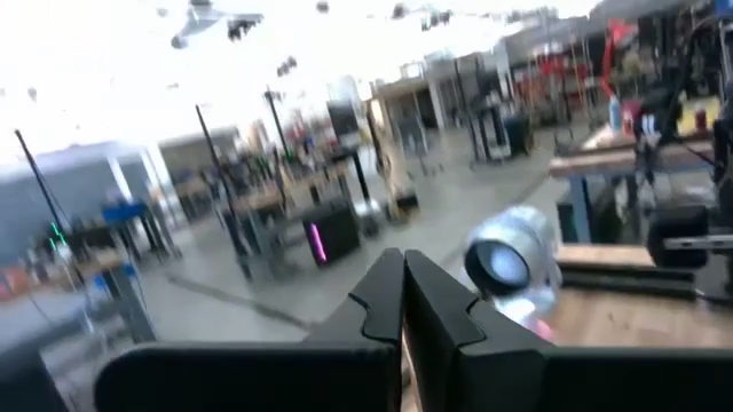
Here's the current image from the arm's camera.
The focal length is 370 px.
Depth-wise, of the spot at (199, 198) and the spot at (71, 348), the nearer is the spot at (71, 348).
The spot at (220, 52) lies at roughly 4.01 m from the camera.
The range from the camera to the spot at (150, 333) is 2.82 m.
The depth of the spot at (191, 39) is 3.82 m.
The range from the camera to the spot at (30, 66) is 3.28 m.
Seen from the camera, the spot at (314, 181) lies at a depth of 3.98 m.
